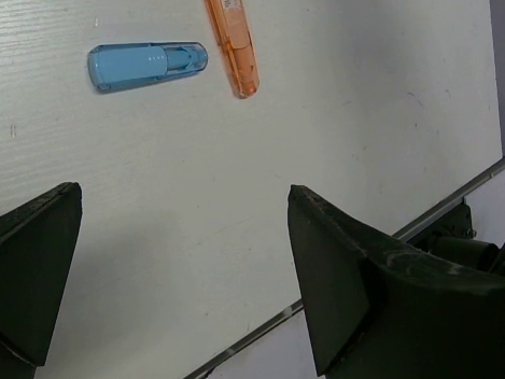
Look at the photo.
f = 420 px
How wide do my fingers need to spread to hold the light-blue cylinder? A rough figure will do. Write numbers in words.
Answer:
one inch
